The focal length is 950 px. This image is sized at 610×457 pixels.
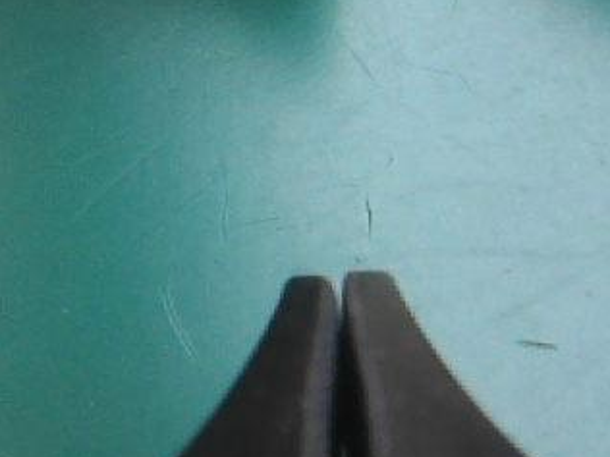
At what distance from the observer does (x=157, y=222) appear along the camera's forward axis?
239mm

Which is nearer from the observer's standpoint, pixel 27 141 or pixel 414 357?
pixel 414 357

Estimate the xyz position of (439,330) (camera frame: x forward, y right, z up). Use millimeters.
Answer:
(229, 32, -24)

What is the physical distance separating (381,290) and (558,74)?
0.523 feet

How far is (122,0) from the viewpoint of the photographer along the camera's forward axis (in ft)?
0.857

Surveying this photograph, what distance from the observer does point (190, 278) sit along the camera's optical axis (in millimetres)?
234

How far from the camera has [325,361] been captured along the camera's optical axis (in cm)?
9.6

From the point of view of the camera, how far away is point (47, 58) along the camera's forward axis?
25.5 centimetres

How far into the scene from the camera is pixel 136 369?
22.7cm

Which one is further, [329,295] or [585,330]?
[585,330]

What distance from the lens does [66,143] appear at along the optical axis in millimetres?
247

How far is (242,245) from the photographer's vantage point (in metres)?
0.237

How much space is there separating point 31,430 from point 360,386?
0.149 meters

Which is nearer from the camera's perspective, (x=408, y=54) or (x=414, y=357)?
(x=414, y=357)

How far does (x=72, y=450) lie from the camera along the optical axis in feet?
0.726

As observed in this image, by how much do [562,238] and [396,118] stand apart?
5.1cm

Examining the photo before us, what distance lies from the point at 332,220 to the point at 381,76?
1.70 inches

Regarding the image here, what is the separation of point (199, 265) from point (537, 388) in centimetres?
8.4

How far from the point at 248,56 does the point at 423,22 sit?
0.050 m

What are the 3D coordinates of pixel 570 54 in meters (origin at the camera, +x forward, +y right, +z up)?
(0.254, 0.072, 0.047)

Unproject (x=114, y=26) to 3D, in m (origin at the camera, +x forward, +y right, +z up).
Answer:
(0.259, -0.052, 0.056)
